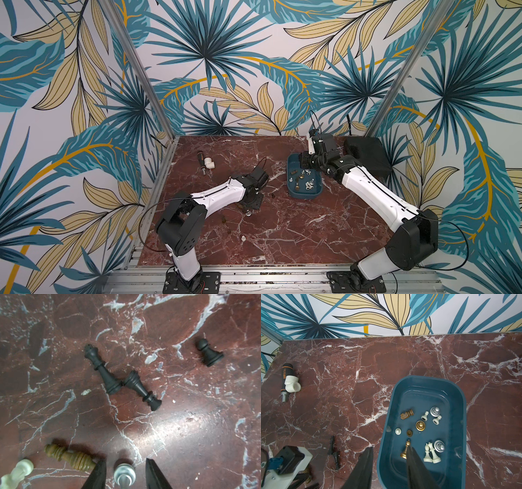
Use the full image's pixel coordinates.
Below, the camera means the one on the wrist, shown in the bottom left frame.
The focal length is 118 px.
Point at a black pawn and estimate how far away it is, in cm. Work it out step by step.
Pixel: (209, 352)
Edge pixels: (195, 341), (217, 361)
Apparent span = √((217 − 195)² + (361 − 341)²) = 30 px
Real span ≈ 2.7 cm
Distance = focal length × real span ÷ apparent span = 118 × 2.7 ÷ 30 = 10.6 cm
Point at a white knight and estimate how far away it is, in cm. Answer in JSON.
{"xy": [16, 474], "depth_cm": 12.5}
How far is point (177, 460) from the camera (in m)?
0.14
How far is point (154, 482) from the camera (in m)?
0.07
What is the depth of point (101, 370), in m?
0.11
